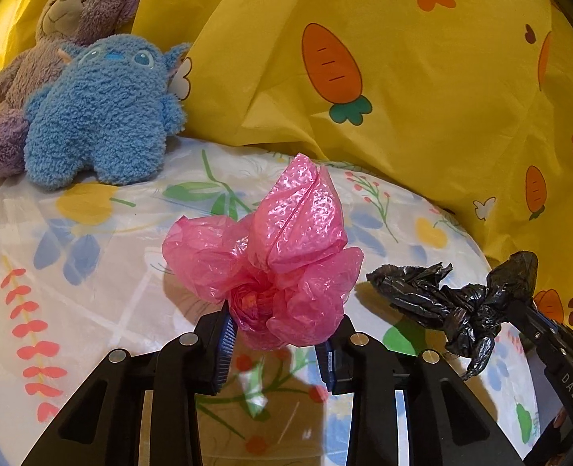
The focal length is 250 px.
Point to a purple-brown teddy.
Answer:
(70, 20)

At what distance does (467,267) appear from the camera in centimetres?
30.0

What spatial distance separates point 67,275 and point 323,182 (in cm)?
18.0

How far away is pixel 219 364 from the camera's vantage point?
0.226ft

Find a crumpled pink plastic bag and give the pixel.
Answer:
[277,256]

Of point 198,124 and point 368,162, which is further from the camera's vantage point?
point 368,162

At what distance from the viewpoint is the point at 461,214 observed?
0.375 meters

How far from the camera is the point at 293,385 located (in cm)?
13.2

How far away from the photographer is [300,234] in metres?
0.068

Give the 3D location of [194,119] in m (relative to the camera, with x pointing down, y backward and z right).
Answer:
(-0.137, -0.254, -0.108)

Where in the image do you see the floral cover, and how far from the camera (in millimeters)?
(78, 284), 119 millimeters

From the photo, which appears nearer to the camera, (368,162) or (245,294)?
(245,294)

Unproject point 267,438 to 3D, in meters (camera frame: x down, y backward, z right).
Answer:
(0.117, -0.101, -0.009)

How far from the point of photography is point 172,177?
0.228m

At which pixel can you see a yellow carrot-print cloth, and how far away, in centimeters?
[417, 100], 28.2 centimeters

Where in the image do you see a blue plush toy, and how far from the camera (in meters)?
(101, 112), 0.156 meters

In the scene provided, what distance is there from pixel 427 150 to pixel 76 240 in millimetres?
449

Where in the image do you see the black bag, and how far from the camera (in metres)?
(437, 296), 0.156 metres

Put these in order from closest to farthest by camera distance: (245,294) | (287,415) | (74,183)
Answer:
(245,294), (287,415), (74,183)

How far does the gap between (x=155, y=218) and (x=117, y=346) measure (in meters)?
0.114

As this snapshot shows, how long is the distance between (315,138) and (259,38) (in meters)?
0.197

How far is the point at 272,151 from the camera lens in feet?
1.059

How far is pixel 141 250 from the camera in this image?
0.530ft
